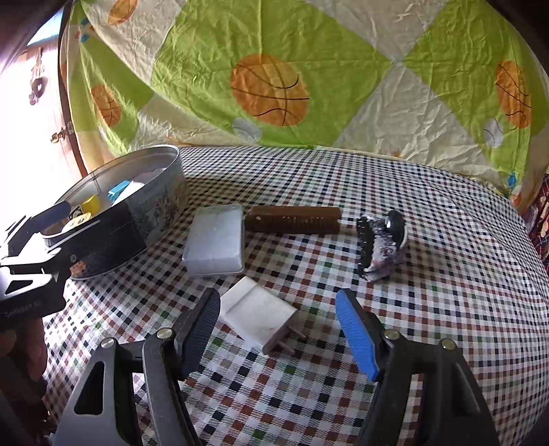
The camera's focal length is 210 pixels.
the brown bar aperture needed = 2.7 centimeters
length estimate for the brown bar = 9.4 centimeters
